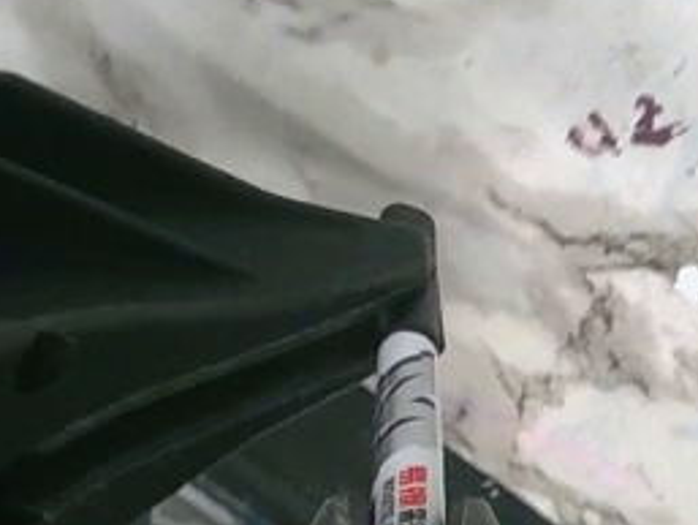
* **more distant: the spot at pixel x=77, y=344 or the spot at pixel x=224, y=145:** spot at pixel x=224, y=145
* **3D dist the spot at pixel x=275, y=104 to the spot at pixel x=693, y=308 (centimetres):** 10
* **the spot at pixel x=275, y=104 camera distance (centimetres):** 23
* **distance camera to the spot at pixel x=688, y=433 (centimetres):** 22
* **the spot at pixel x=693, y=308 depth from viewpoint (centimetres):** 21
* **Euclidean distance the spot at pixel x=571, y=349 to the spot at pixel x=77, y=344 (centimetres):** 12
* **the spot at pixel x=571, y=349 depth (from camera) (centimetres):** 23
